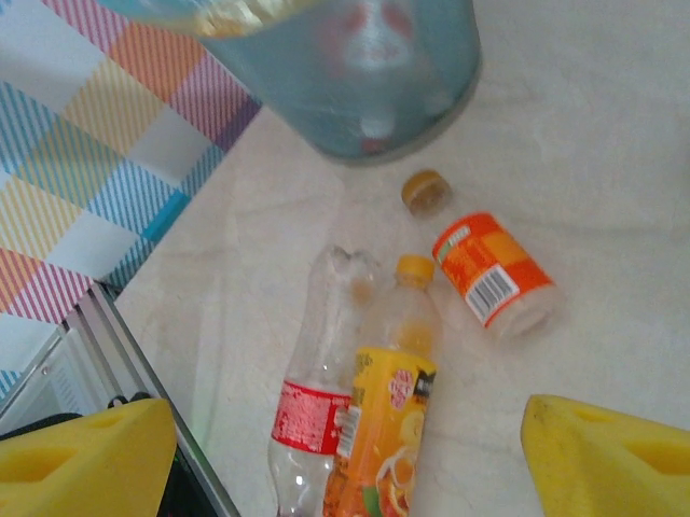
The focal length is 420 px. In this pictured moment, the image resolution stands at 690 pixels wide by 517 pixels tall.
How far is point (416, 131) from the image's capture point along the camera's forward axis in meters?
0.407

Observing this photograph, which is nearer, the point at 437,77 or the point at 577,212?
the point at 577,212

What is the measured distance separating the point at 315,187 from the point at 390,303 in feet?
0.652

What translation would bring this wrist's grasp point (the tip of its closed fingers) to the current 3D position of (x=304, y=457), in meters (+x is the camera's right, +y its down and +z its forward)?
(-0.028, 0.113, 0.223)

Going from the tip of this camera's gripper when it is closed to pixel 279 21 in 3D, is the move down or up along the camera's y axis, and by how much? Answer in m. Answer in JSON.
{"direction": "up", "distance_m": 0.183}

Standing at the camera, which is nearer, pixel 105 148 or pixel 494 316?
pixel 494 316

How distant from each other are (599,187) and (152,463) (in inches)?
14.19

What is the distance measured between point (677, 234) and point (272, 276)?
1.156 feet

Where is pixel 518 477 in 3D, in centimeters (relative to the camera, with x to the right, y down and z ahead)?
(12.2, 15.0, 28.8)

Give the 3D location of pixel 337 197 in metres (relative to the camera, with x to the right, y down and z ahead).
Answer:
(-0.002, -0.067, 0.453)

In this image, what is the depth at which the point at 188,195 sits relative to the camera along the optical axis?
2.100ft

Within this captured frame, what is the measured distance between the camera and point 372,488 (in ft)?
0.899

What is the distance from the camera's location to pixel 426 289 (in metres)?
0.335

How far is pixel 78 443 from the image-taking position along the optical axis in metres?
0.070

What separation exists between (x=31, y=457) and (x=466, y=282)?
268mm

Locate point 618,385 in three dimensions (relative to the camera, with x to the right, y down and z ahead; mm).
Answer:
(186, 84, 281)

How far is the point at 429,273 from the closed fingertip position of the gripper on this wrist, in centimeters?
25.3

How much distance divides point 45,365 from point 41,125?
33.3 cm

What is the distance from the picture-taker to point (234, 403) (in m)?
0.420

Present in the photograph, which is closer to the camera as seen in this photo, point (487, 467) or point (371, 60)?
point (487, 467)

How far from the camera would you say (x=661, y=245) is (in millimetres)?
298

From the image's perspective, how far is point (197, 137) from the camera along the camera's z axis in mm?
602

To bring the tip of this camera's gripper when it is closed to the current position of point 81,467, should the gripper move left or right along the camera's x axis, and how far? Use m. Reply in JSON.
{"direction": "left", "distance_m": 0.040}

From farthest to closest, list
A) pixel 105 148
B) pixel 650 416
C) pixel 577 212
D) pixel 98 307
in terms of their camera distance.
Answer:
1. pixel 98 307
2. pixel 105 148
3. pixel 577 212
4. pixel 650 416

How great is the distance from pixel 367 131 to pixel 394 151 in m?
0.042

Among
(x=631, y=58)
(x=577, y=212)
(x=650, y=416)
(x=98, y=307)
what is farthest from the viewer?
(x=98, y=307)

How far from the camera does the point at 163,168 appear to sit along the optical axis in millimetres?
593
